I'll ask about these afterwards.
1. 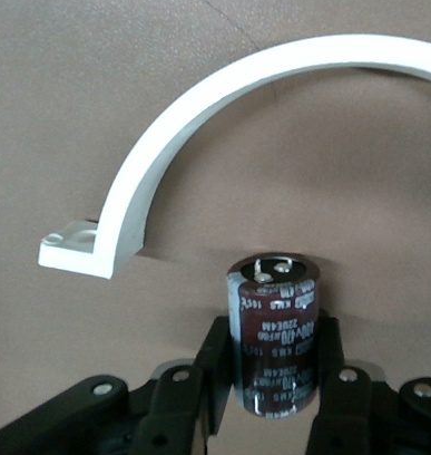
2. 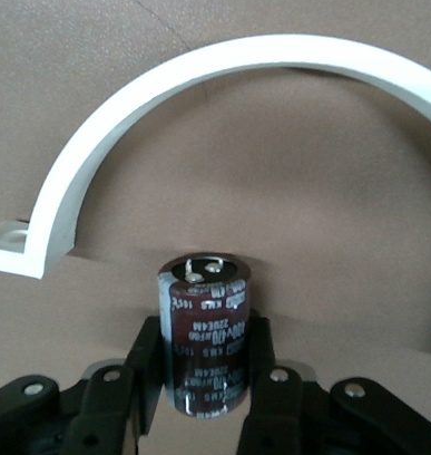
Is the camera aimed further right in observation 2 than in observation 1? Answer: yes
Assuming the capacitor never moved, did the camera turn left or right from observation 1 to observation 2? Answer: right
